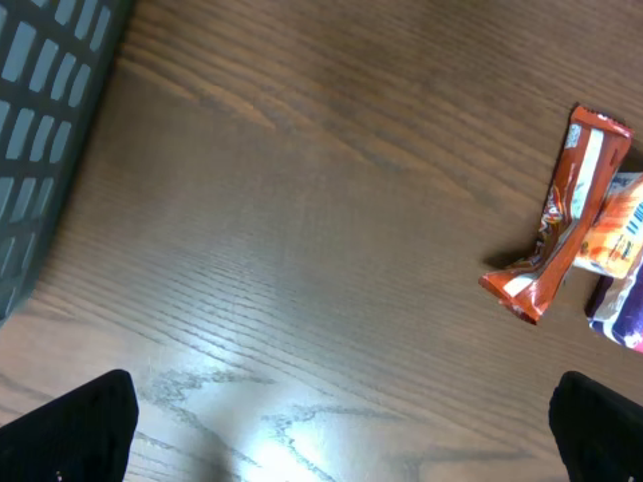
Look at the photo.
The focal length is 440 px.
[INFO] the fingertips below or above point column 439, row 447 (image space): above
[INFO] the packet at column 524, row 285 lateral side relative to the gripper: right
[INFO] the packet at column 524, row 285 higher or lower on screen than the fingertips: higher
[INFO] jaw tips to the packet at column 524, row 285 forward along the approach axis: 19.8 centimetres
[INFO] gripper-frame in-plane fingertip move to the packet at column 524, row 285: right 13.2 centimetres, down 9.5 centimetres
